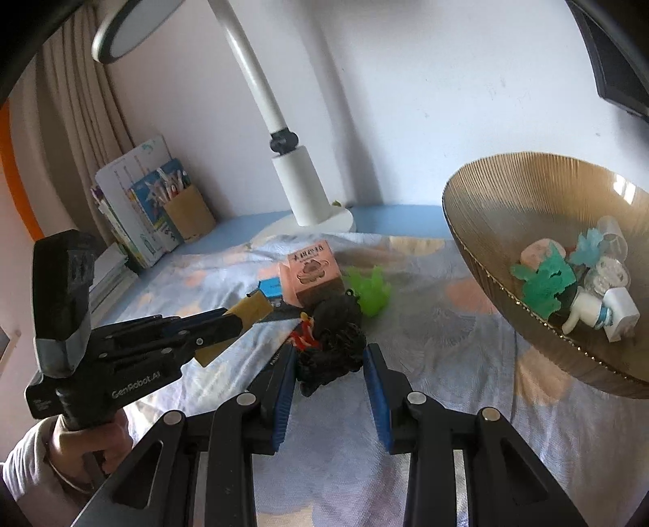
Prompt: Give a pixel on a green toy, and its distance along the optical axis in centimeters.
Response: (371, 290), 19.4 cm

Prompt: whats closer to the camera the surface at (389, 304) or the surface at (168, 184)
Response: surface at (389, 304)

Prompt: I'd like the distance from the camera to the amber ribbed bowl. [centimeters] Number only.
Response: 20.2

Prompt: Say the depth of the surface at (233, 431). [centimeters] Number only.
Response: 6.0

